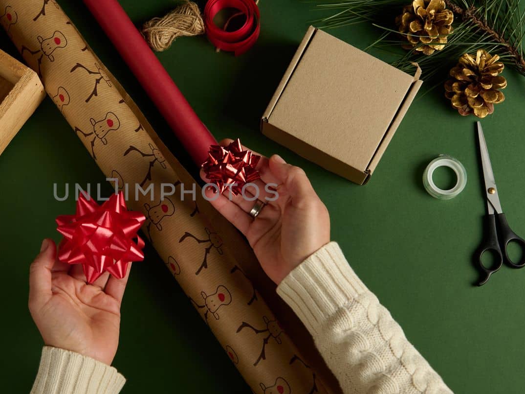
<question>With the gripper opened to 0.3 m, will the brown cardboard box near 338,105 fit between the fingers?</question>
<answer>Yes</answer>
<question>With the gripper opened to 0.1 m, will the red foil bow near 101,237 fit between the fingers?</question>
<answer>Yes</answer>
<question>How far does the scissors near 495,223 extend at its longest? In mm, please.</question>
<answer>Around 173 mm long.</answer>
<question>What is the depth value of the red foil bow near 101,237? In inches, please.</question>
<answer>About 26.0 in.</answer>
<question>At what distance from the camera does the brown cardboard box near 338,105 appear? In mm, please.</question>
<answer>Approximately 762 mm.</answer>
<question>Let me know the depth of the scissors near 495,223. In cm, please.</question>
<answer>Somewhere near 81.0 cm.</answer>
